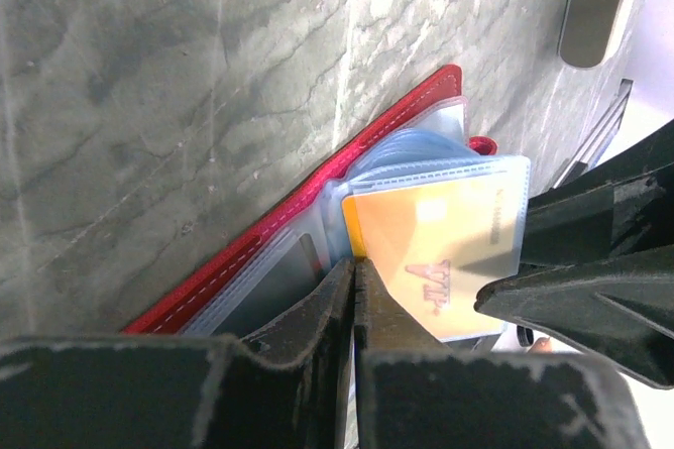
Query: Estimate how much forward motion is left before the fingertips come level with the tan credit card.
Result: 0.3 inches
Query: Give the lateral move that would center the gripper on the tan credit card.
Result: 1.0 inches to the right
Query: Relative distance to fingertips: is the red cover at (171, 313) or the wallet closer?
Result: the wallet
